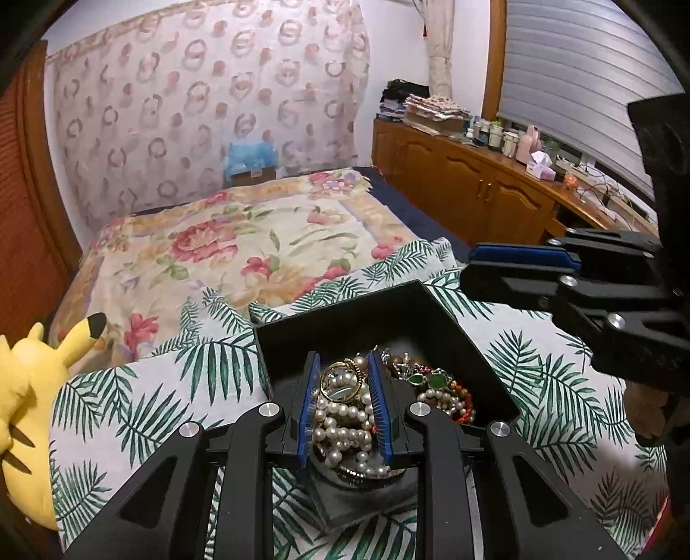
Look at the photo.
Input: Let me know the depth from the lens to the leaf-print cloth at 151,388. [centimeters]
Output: 17.3
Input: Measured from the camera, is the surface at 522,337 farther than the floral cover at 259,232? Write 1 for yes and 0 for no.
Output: 0
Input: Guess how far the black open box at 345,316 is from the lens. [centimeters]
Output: 18.4
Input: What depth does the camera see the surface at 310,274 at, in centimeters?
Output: 70.4
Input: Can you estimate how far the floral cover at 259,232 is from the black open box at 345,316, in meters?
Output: 0.784
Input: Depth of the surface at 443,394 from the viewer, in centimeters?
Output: 16.2
